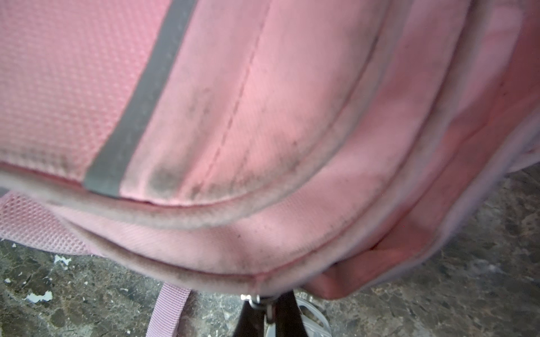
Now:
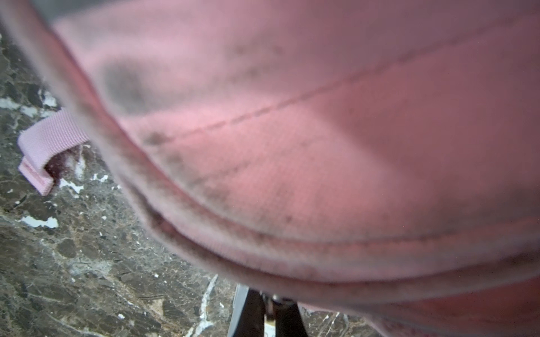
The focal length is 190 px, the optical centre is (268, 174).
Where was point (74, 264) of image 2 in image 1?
[63, 333]
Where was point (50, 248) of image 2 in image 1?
[45, 321]
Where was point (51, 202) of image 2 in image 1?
[48, 277]
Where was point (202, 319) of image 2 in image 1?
out of view
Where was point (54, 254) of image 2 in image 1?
[48, 326]
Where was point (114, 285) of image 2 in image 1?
out of view
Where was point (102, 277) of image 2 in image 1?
out of view
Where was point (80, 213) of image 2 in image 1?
[68, 283]
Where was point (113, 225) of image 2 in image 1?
[92, 288]
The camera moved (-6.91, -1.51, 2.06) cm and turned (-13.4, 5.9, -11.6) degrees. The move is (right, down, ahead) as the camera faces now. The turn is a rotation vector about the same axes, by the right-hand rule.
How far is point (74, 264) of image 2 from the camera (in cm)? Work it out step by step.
Match in image 1: (63, 333)
Lens distortion: small, but non-square pixels can throw off triangulation
Depth by eye ≈ 15.6 cm
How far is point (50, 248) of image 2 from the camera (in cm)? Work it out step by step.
Match in image 1: (45, 321)
Lens distortion: small, but non-square pixels can throw off triangulation
Depth by eye ≈ 15.6 cm
